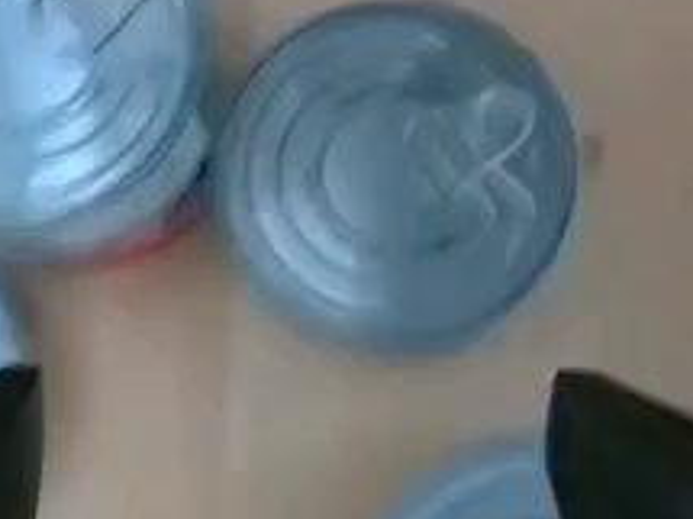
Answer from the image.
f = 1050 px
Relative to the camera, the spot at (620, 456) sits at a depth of 0.094 m.
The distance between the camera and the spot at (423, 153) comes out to 0.253 m.
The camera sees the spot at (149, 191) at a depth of 0.233 m.
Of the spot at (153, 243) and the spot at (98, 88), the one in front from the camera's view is the spot at (98, 88).
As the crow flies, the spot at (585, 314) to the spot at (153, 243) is 0.112 m.
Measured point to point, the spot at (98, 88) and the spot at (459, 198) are 0.088 m apart.
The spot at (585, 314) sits 0.275 m from the camera.
